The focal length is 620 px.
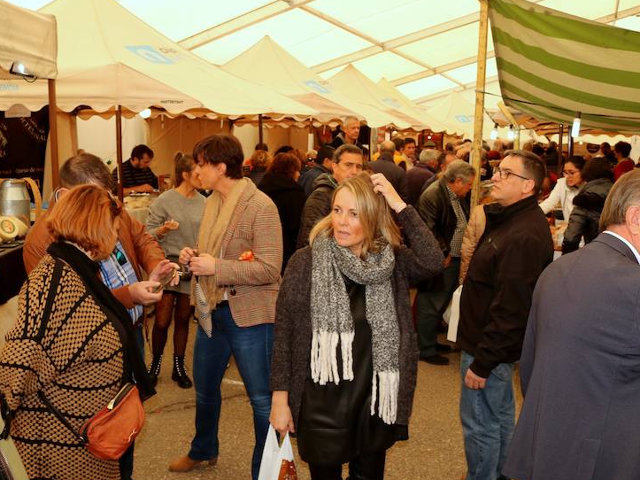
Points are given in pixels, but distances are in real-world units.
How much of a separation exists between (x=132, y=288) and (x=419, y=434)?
2.53 m

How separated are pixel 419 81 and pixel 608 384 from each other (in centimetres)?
1934

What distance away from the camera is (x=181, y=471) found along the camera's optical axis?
12.7ft

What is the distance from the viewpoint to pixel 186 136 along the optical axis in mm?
15076

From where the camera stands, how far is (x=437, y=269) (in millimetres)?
2682

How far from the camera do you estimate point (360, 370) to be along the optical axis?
256 centimetres

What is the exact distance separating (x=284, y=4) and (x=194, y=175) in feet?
27.4

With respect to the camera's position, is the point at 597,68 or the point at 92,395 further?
the point at 597,68

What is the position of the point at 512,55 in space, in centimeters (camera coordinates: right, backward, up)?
(169, -532, 161)

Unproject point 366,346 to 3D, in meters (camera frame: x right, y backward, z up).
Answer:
(0.19, -2.57, -0.45)

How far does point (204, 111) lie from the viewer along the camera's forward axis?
8.61 meters

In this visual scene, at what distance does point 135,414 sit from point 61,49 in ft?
15.6

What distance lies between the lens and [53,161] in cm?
451

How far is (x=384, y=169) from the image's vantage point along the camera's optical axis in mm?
6609

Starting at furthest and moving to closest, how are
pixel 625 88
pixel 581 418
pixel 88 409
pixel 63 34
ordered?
pixel 63 34 > pixel 625 88 > pixel 88 409 > pixel 581 418

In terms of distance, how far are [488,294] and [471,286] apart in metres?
0.12

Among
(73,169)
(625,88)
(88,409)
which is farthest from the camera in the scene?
(625,88)

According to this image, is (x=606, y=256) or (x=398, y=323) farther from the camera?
(x=398, y=323)

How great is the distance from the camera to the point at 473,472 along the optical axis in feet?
10.6

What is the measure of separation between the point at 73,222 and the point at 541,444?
1.97 meters

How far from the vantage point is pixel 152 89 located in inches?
237

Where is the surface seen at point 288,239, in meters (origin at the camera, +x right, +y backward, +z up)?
(-0.31, -6.07, 0.00)
